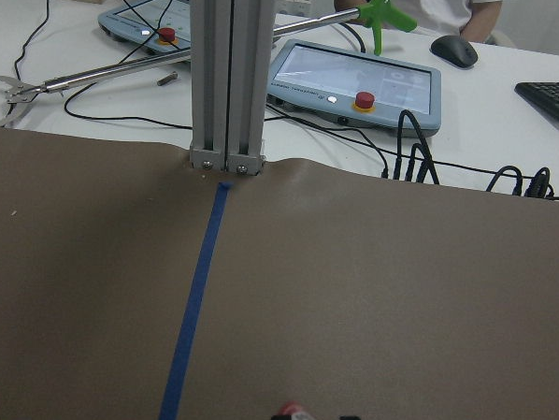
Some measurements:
What depth would a depth sensor at the camera report for the point at 352,40? Use millimeters. No need to be exact.
approximately 933 millimetres
How far is the metal post at 227,76 from me, looking through this camera? Use millimeters. No need to be exact.
approximately 349 millimetres
The point at 473,15 is how far from the camera? Use millimeters. No need to be exact.
approximately 1367 millimetres
Estimate the distance from the camera to the point at 450,313. Use millimeters. No need to be exact.
approximately 338 millimetres
